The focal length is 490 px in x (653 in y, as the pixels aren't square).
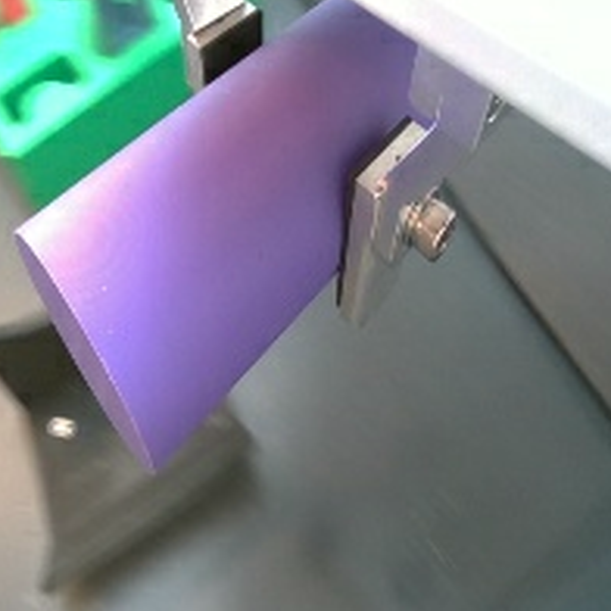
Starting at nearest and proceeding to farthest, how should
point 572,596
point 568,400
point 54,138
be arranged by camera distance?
point 572,596, point 568,400, point 54,138

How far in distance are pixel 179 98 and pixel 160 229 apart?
13.89 inches

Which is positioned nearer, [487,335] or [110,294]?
[110,294]

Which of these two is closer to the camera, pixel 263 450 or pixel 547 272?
pixel 263 450

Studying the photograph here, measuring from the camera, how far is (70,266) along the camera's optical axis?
89mm

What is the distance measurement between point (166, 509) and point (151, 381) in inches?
6.82

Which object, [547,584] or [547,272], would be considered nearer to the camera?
[547,584]

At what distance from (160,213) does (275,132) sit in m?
0.031

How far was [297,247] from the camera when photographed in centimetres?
11.6

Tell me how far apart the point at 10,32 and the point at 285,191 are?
1.292 feet

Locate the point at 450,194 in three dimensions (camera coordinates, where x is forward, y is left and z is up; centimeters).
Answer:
(38.6, -11.2, 6.4)

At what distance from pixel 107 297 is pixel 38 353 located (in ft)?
0.732

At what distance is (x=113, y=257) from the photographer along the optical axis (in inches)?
3.64

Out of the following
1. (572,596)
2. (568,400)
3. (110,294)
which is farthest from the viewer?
(568,400)

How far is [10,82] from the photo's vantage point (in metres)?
0.361

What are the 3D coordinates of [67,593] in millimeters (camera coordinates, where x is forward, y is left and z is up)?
(261, 134, -122)

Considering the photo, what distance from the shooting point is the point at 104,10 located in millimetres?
353

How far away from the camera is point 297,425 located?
0.308 meters

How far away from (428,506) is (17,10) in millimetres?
423

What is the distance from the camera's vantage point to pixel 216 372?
0.108m

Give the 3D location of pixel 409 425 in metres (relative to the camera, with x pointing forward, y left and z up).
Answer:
(0.310, -0.065, -0.057)

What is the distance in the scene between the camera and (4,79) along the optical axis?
362 mm

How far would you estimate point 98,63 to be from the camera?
371mm
